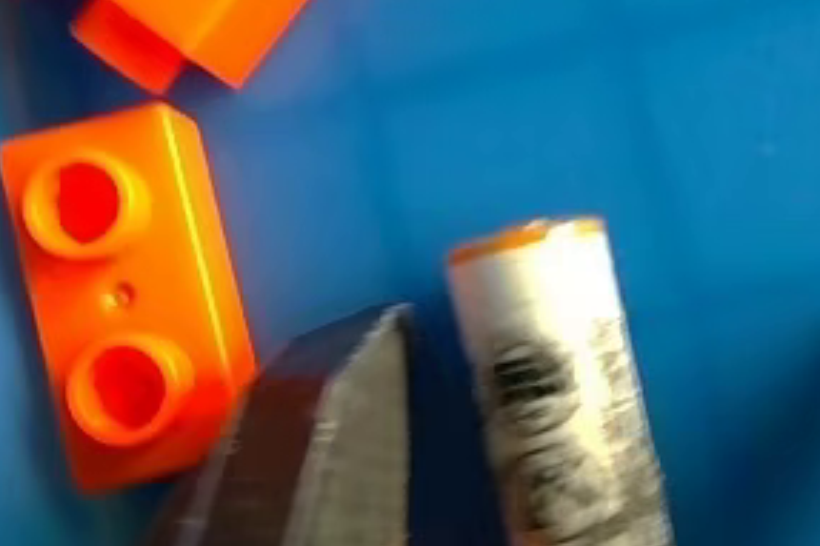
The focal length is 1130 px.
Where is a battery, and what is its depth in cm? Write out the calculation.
Position in the image: (535, 290)
Edges: (510, 534), (663, 501)
Apparent size = sqrt((663 - 510)**2 + (534 - 501)**2) = 157 px
True size ~ 1.3 cm
Distance = focal length * true size / apparent size = 1130 * 1.3 / 157 = 9.4 cm
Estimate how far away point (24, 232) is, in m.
0.098
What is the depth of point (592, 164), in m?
0.109
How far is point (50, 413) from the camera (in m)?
0.097
